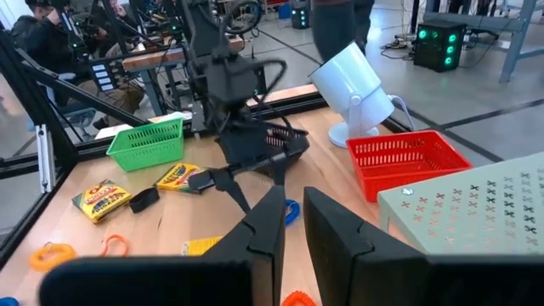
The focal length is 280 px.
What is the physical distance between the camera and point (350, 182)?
1.536 ft

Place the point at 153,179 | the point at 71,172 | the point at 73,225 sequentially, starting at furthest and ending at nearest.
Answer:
1. the point at 71,172
2. the point at 153,179
3. the point at 73,225

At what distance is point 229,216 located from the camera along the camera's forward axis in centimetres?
43.9

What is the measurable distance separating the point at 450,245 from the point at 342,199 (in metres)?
0.247

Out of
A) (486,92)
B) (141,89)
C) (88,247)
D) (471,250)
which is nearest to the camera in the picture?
(471,250)

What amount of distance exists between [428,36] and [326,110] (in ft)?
10.484

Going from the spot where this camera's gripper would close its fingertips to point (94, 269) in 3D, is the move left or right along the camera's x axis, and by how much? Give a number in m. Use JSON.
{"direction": "left", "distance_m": 0.033}

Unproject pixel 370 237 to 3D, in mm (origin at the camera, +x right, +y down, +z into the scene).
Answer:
(24, 21, 66)

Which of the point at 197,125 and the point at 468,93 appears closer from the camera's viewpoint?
the point at 197,125

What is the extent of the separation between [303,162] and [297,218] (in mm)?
144

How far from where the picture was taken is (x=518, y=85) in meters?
2.590

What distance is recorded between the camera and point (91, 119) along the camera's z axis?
2235mm

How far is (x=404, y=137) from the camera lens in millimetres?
469

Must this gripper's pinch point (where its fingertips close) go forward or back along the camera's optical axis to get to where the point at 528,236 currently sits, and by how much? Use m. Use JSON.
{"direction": "forward", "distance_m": 0.079}

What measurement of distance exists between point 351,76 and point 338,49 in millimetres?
60

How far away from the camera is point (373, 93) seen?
496mm

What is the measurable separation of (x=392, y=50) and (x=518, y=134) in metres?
2.552

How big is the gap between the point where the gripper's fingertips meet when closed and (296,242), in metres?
0.290

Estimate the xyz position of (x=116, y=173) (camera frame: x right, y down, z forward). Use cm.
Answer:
(-33.4, 4.8, 59.5)

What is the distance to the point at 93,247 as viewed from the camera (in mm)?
420

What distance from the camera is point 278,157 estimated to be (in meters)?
0.395

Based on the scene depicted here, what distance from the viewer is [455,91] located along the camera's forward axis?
8.755 feet

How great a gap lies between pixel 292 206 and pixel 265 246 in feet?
1.235

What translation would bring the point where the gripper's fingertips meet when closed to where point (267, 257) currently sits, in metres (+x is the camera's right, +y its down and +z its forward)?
(-0.011, 0.003, -0.052)

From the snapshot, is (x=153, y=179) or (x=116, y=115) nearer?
(x=153, y=179)

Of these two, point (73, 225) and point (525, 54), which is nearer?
point (73, 225)

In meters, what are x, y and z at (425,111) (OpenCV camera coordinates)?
(1.350, -0.348, 2.401)
